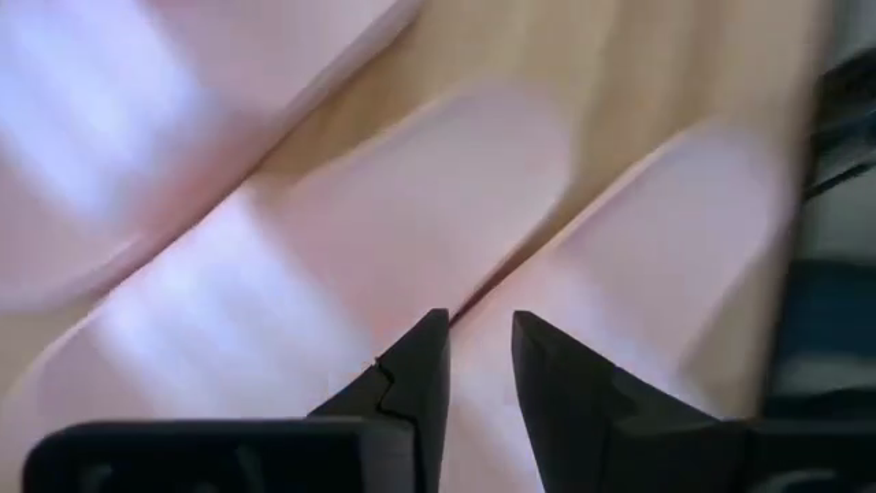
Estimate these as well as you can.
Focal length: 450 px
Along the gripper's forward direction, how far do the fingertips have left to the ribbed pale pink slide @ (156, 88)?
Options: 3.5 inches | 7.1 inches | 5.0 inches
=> 5.0 inches
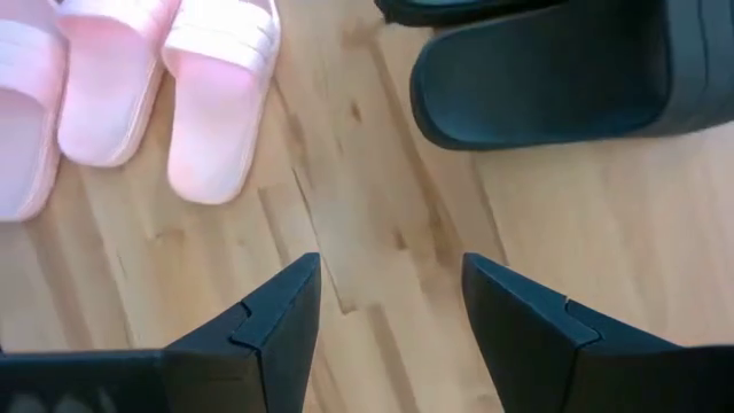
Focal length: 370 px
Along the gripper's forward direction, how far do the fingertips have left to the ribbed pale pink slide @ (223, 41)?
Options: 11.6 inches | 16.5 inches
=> 11.6 inches
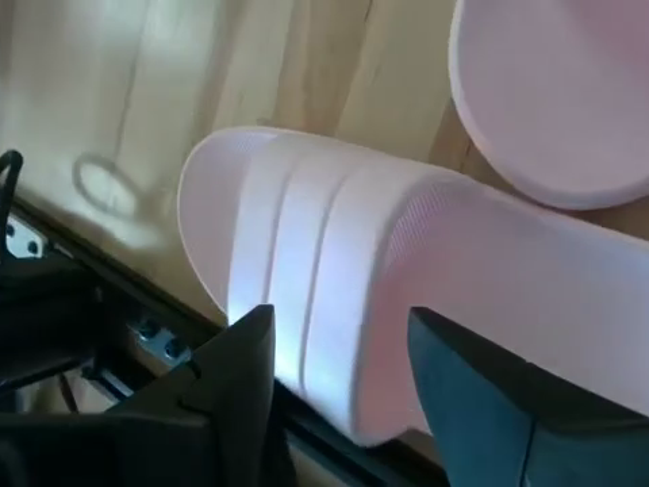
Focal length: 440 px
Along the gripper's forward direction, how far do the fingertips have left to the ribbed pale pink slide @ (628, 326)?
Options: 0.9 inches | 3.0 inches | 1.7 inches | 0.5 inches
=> 0.9 inches
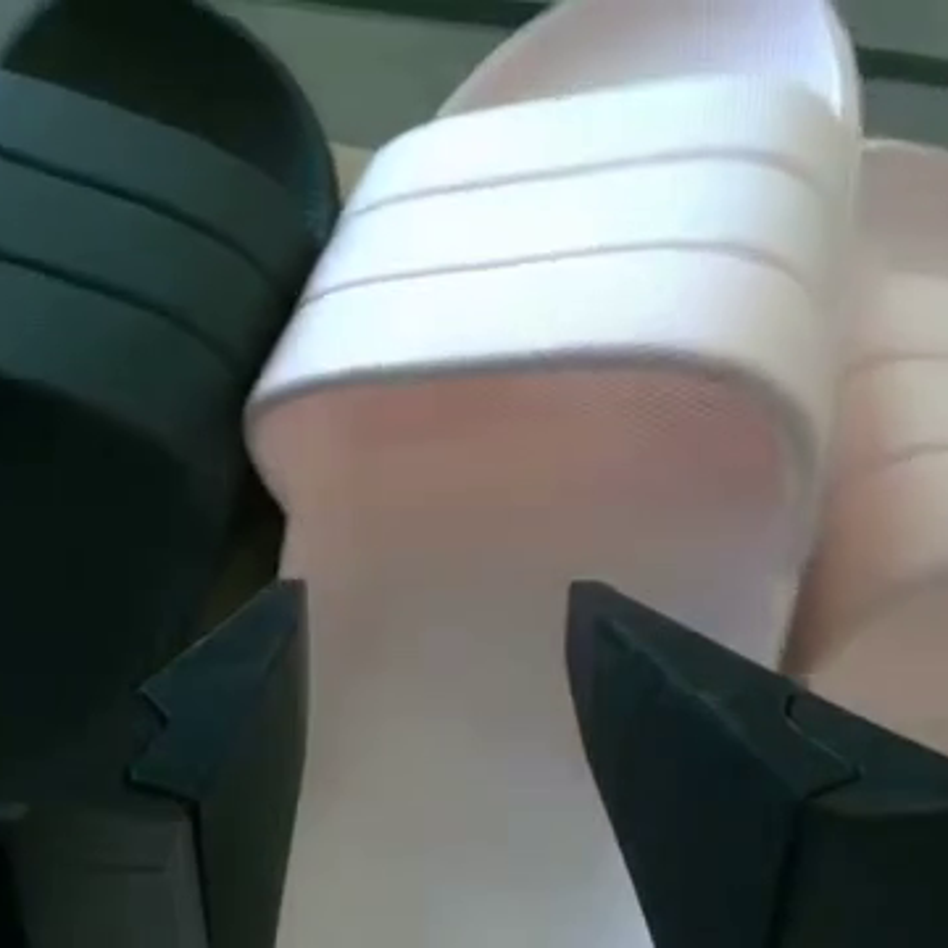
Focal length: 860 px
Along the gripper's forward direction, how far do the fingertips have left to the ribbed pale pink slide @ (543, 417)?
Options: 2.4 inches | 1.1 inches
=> 1.1 inches
